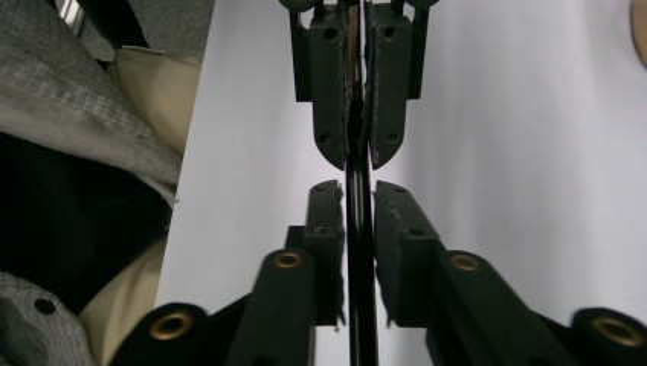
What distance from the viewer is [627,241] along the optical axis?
0.621 feet

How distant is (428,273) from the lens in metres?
0.072

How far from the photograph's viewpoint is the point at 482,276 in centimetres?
6.2

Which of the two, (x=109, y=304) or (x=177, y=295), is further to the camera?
(x=109, y=304)

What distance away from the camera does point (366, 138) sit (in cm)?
9.8

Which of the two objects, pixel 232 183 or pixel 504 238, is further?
pixel 232 183

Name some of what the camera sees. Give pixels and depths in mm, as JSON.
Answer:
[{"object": "rod", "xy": [359, 206], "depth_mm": 86}]

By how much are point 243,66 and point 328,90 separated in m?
0.179

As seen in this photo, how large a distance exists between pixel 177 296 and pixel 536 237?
0.216 metres

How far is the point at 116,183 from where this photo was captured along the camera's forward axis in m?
0.299

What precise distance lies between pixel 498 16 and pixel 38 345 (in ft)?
1.473

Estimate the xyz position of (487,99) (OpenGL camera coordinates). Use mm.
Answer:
(110, 55, -220)

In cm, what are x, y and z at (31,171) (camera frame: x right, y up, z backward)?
(-22.7, 0.9, -25.6)

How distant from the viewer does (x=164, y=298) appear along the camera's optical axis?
0.199m

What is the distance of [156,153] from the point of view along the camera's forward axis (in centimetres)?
32.0

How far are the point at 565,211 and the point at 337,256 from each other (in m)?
0.188

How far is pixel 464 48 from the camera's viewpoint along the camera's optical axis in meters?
0.233

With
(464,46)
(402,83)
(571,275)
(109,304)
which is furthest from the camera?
(109,304)
